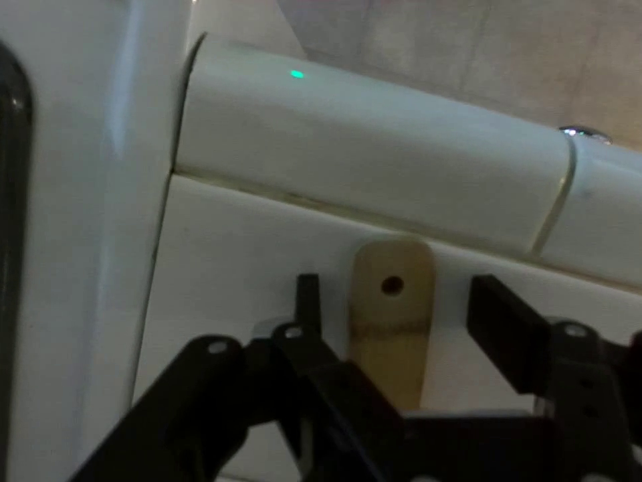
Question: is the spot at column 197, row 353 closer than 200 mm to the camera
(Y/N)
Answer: Y

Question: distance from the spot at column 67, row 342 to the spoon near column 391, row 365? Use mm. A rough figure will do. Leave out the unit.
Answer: 120

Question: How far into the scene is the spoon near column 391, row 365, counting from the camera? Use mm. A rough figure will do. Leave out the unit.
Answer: 169

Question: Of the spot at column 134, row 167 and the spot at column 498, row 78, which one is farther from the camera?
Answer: spot at column 498, row 78

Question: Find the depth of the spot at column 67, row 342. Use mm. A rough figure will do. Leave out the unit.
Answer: 181

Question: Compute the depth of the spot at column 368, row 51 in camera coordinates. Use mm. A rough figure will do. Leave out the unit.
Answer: 1071

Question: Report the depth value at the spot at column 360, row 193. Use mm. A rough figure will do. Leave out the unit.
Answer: 160

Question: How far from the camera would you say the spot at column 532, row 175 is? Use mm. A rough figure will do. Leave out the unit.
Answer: 158

